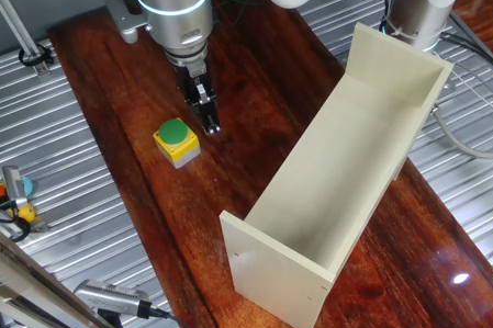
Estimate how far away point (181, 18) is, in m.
0.690
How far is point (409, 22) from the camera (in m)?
1.010
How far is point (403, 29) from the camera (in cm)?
103.0
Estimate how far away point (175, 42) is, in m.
0.727
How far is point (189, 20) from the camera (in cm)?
69.6
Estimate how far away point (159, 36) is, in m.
0.723
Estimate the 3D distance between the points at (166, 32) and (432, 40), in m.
0.592
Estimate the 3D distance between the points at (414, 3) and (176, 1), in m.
0.510
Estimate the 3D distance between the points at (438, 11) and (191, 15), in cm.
52.0
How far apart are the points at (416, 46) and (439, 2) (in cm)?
12.1
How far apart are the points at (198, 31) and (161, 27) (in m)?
0.051
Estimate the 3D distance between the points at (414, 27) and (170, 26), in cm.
53.3
